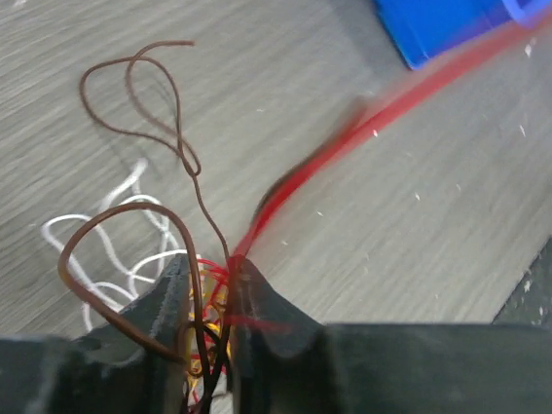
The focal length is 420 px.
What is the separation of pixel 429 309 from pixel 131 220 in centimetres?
23.5

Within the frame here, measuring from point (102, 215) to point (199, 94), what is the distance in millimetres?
93

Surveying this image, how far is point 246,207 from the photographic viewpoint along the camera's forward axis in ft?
0.851

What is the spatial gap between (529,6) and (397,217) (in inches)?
6.12

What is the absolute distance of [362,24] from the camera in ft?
1.077

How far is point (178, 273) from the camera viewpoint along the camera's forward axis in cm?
12.1

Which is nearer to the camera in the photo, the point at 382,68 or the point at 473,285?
the point at 382,68

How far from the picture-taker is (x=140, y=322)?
8.2 centimetres

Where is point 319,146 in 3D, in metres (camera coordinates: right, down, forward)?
(0.029, -0.041, 0.294)

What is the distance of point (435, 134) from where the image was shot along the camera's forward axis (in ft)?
1.177

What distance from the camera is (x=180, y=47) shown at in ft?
0.810

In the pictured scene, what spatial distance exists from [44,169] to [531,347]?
0.708ft

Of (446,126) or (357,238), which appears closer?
(357,238)

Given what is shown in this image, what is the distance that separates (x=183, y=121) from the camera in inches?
9.57

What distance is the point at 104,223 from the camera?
0.698 ft

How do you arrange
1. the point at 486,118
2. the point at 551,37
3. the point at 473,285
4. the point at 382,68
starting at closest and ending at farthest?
the point at 382,68
the point at 473,285
the point at 486,118
the point at 551,37

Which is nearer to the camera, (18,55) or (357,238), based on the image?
(18,55)

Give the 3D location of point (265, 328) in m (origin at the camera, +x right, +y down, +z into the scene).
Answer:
(-0.002, 0.023, 0.081)

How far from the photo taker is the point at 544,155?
439 millimetres

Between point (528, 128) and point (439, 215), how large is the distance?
156 mm

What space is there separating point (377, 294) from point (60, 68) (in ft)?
0.815

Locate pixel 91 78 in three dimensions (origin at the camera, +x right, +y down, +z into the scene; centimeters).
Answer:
(-10.0, -7.0, 21.7)

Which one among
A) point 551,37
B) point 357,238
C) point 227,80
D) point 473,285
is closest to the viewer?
point 227,80
